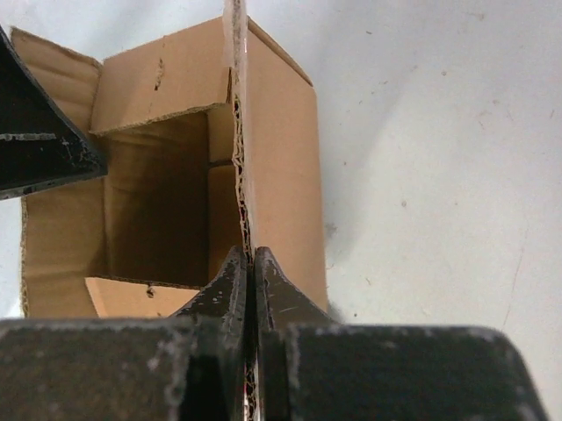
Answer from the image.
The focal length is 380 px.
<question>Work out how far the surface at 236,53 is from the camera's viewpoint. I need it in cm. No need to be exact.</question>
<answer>around 16 centimetres</answer>
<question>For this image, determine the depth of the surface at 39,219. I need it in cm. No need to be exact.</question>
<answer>around 18 centimetres</answer>
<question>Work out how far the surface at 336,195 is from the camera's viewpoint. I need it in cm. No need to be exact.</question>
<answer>around 35 centimetres</answer>
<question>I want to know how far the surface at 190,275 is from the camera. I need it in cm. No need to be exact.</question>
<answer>around 28 centimetres</answer>
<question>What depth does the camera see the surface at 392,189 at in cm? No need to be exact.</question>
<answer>around 36 centimetres</answer>
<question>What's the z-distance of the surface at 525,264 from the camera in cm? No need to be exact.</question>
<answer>around 35 centimetres</answer>
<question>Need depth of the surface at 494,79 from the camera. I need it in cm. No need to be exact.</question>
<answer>around 38 centimetres</answer>
